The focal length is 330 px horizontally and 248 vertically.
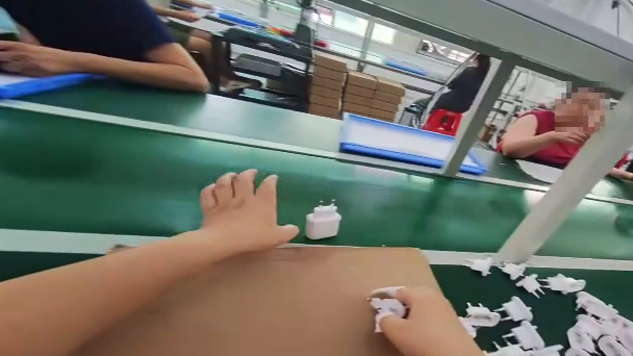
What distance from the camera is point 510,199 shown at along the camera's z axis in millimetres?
997

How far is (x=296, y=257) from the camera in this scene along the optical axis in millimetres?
502

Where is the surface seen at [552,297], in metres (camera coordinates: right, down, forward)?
(0.365, 0.255, 0.415)

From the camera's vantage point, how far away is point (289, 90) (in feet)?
12.303

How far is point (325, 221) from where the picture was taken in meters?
0.525

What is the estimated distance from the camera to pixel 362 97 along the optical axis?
3353 mm

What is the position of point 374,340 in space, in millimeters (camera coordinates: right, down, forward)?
(56, 237, 342)

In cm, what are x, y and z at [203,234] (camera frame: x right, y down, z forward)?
(-11.2, 8.1, 41.0)

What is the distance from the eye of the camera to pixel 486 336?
0.350 metres

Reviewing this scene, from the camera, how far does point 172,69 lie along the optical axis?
114.6 centimetres

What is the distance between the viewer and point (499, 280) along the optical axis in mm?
449

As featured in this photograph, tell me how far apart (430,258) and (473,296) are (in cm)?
10.8

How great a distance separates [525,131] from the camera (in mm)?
1248
